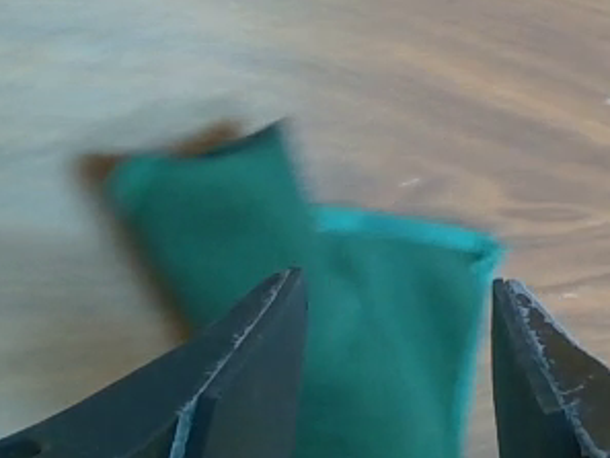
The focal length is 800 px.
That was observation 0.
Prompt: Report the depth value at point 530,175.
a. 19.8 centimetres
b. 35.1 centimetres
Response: b.

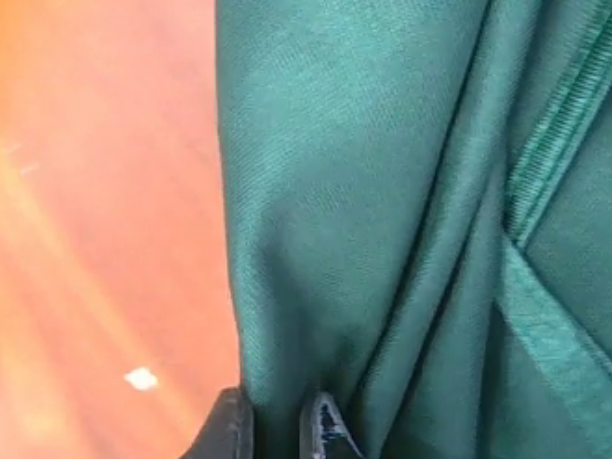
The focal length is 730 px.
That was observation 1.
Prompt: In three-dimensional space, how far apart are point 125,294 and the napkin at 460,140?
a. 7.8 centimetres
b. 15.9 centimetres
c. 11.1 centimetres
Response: c.

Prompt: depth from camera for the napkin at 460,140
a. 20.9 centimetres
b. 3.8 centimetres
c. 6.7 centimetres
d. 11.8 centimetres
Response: d.

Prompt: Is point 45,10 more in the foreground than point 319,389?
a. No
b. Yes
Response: a.

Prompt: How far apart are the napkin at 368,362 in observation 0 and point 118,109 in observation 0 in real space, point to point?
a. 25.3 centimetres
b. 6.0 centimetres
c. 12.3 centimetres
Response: c.

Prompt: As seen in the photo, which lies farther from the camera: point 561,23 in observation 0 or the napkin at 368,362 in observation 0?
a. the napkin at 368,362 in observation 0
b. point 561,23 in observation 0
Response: b.

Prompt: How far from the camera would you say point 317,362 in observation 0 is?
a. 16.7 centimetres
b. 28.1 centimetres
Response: b.

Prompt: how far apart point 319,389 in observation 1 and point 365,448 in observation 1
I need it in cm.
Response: 1.4 centimetres

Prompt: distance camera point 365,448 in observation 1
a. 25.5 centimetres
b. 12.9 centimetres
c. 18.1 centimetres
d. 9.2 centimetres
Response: b.

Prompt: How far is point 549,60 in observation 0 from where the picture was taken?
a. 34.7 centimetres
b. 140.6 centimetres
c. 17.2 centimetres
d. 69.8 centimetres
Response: a.

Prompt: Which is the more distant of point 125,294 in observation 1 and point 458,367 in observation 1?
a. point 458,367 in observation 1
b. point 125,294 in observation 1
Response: b.

